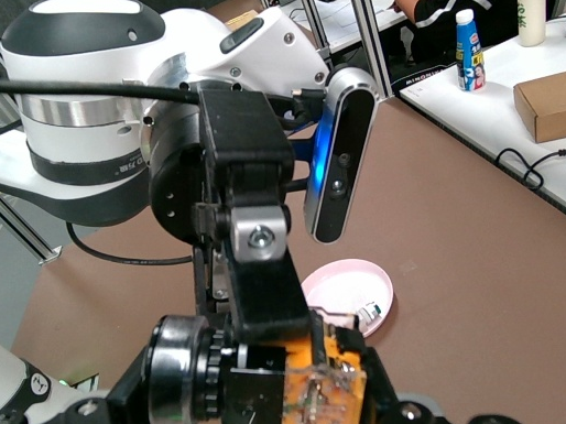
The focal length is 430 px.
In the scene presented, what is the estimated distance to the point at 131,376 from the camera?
13.2 cm

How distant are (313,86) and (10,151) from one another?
0.238m

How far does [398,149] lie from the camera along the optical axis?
1.089 meters

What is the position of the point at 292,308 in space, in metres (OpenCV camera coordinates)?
(0.003, 0.028, 0.124)

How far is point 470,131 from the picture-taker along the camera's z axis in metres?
1.029

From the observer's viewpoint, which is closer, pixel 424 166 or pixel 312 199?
pixel 312 199

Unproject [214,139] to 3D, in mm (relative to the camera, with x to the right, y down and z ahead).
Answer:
(-23, -24, 142)

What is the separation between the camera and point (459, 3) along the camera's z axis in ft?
4.840

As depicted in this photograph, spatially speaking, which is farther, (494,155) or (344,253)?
(494,155)

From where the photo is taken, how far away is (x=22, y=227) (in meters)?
1.286

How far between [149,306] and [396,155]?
69.7 centimetres

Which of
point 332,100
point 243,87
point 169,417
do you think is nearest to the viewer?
point 169,417

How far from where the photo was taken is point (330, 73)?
222 mm

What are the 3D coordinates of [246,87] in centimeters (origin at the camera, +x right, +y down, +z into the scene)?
(-2.1, -7.0, 24.0)

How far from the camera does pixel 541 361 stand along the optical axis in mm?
569

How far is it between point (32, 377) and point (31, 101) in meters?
0.629

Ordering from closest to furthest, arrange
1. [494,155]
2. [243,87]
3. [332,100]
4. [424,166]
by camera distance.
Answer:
[332,100]
[243,87]
[494,155]
[424,166]

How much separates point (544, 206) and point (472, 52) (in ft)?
1.756

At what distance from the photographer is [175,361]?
0.119 meters

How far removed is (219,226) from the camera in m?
0.138

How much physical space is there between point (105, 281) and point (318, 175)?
103.5 cm

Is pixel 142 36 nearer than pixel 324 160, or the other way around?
pixel 324 160

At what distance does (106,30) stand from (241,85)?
0.295 ft
